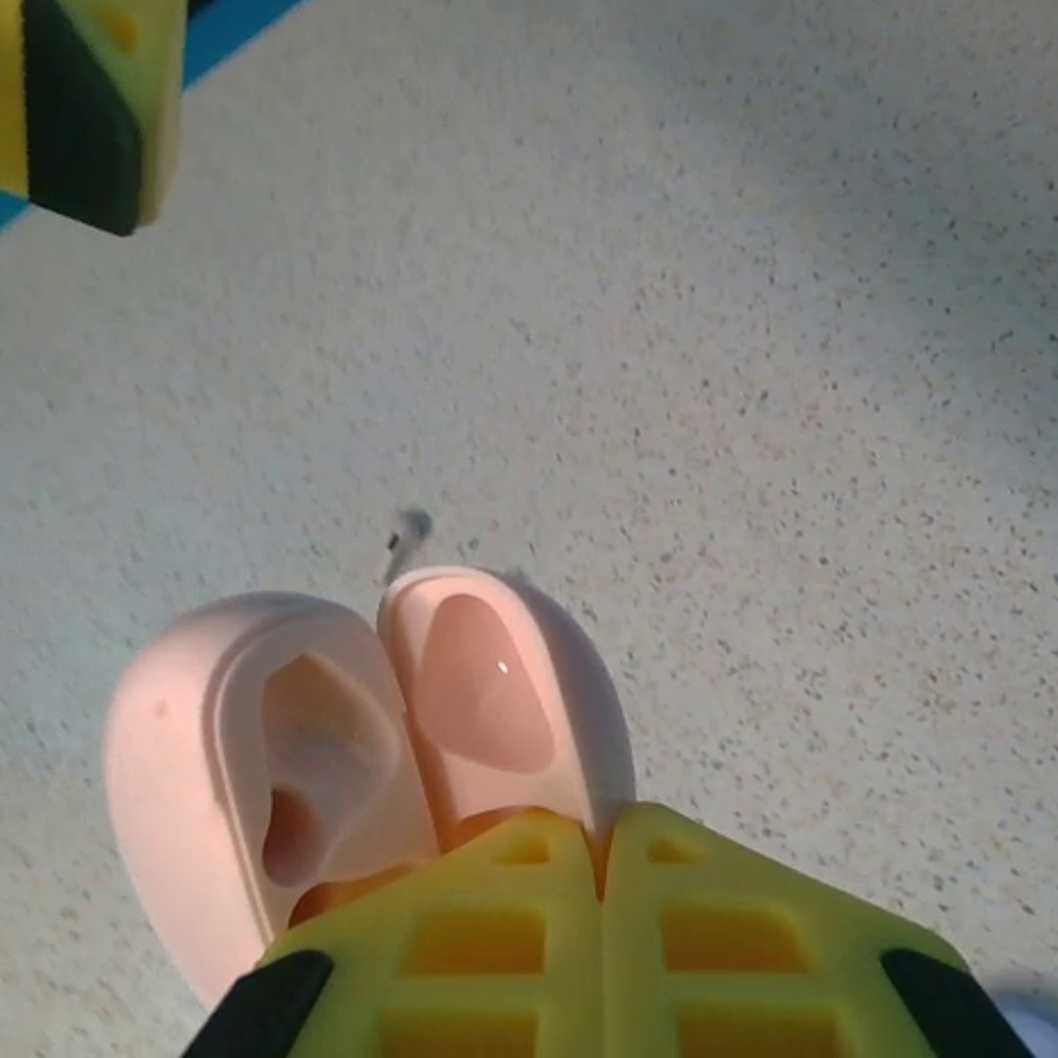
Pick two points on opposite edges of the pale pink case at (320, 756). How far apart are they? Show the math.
True size ≈ 5.0 cm
Edge pixels: (121, 843), (589, 640)
Apparent size = √((589 − 121)² + (843 − 640)²) = 510 px
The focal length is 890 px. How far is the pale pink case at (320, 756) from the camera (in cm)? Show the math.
Distance = focal length × true size ÷ apparent size = 890 × 5.0 ÷ 510 = 8.7 cm
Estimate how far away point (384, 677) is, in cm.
9.3
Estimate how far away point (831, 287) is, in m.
0.399
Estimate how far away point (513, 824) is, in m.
0.085
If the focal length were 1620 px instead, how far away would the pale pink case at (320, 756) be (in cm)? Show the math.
Distance = focal length × true size ÷ apparent size = 1620 × 5.0 ÷ 510 = 15.9 cm
